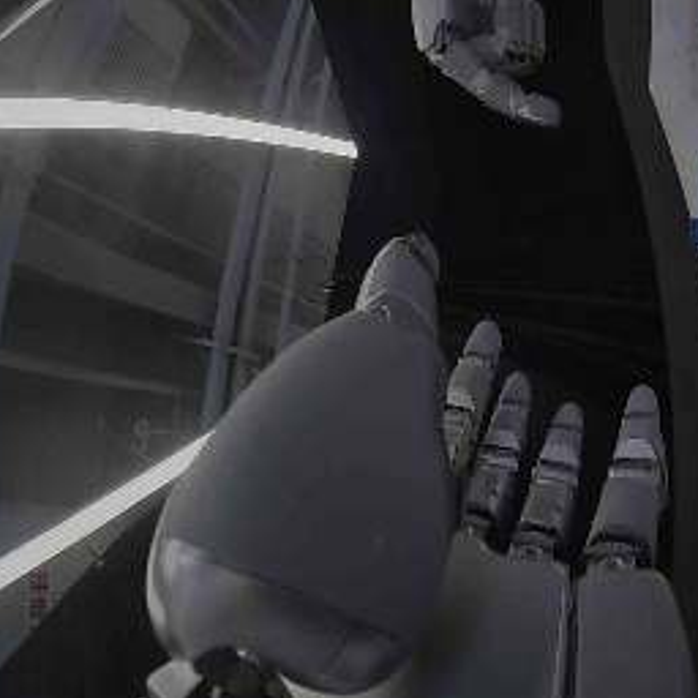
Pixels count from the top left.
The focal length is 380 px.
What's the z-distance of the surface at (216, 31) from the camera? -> 6.7 feet
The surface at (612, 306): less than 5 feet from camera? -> yes
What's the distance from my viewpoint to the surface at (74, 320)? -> 6.0 feet
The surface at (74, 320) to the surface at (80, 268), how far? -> 0.9 feet
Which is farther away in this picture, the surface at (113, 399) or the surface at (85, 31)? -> the surface at (113, 399)
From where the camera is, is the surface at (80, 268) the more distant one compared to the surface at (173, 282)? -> no
